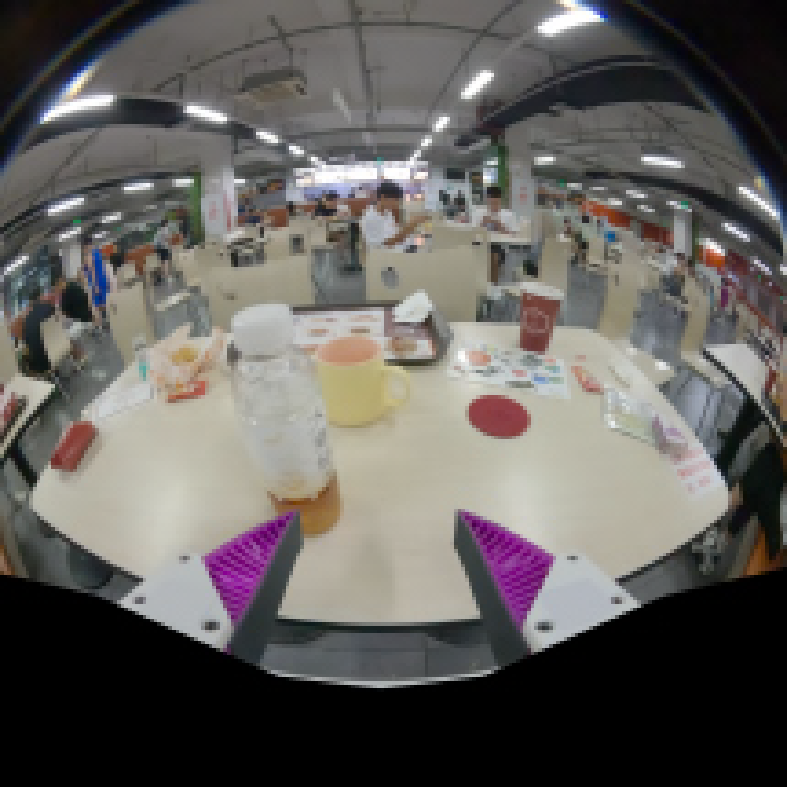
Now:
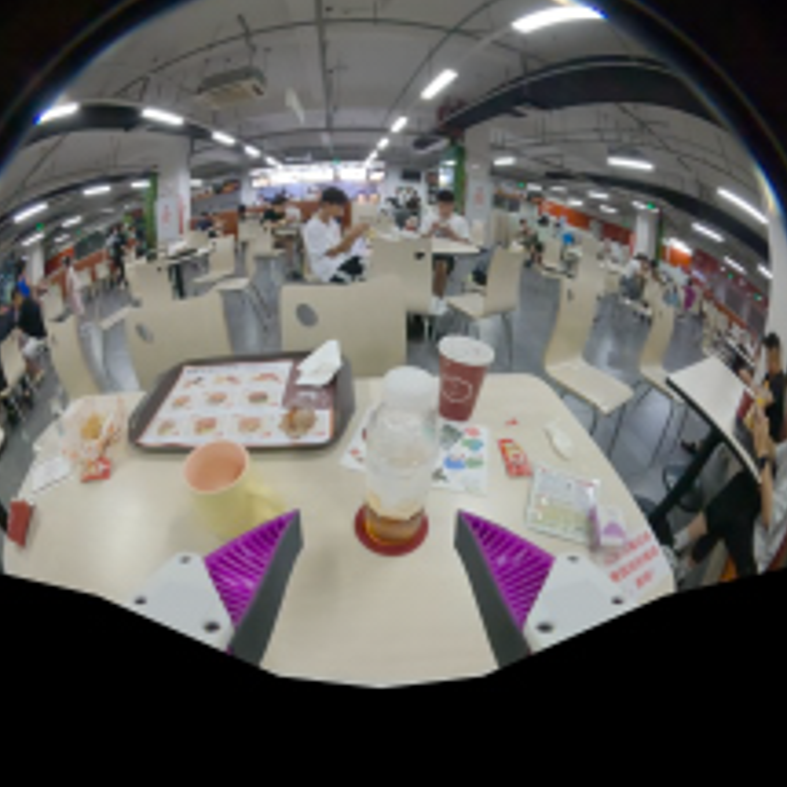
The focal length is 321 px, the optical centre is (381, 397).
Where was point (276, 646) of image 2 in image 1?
[406, 513]
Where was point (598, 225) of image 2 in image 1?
[638, 224]
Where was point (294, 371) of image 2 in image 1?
[389, 314]
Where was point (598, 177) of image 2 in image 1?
[635, 176]
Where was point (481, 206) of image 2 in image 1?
[525, 205]
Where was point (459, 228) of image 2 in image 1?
[508, 221]
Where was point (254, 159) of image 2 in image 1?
[298, 158]
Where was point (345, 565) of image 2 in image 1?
[465, 443]
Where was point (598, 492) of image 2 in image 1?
[657, 409]
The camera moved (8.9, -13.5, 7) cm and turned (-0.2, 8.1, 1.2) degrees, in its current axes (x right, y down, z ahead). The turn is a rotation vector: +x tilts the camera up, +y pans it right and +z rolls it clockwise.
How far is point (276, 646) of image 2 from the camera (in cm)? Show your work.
Same point in image 1: (406, 513)
Lens distortion: too large to triangulate
Depth ≈ 23.1 cm
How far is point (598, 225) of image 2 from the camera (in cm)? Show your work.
Same point in image 1: (638, 224)
Lens distortion: too large to triangulate
Depth ≈ 556.2 cm
